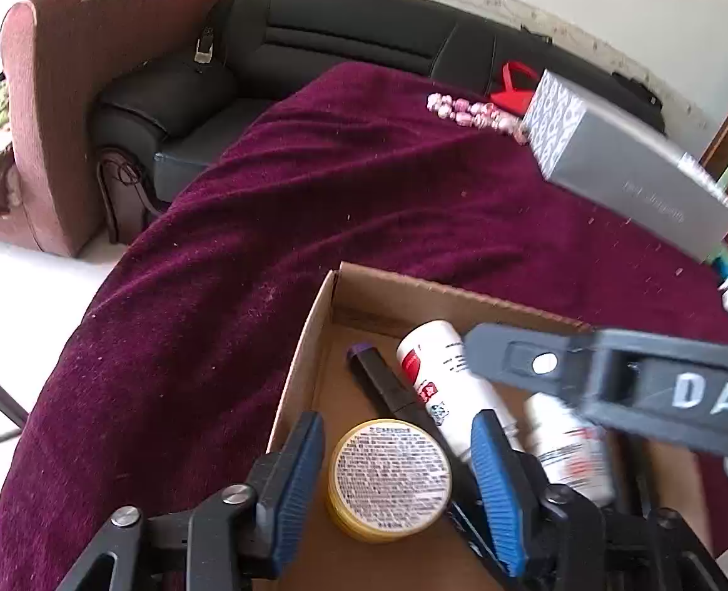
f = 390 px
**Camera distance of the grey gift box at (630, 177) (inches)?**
12.8

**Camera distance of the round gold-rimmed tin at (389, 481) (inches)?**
4.1

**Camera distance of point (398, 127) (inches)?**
13.2

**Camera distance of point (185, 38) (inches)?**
39.5

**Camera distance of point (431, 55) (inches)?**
42.8

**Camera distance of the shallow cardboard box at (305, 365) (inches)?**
5.2

